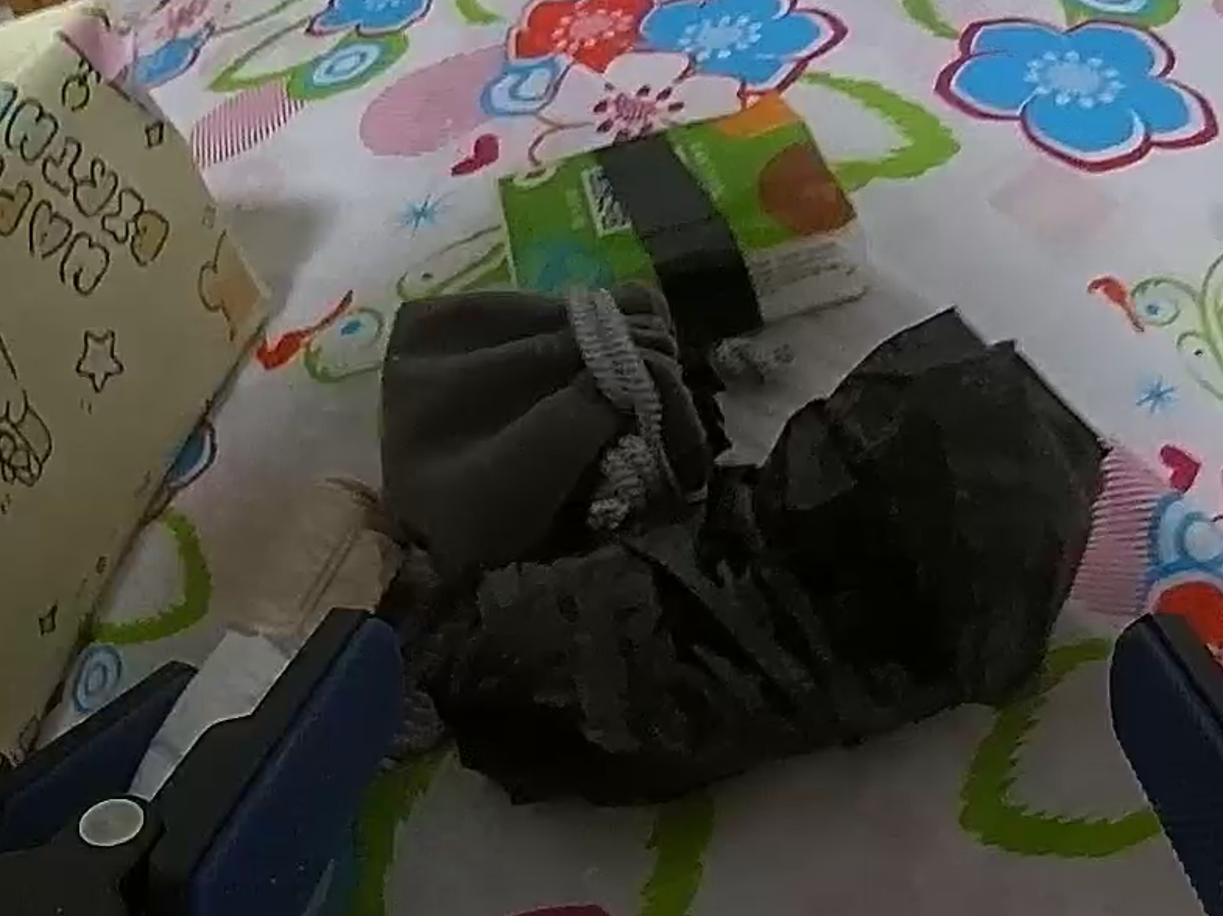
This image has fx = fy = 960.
The camera depth at the black plastic bag located at [860, 581] is 12.9 cm.
Measured across, the black plastic bag located at [860, 581] comes to 4.6 cm.
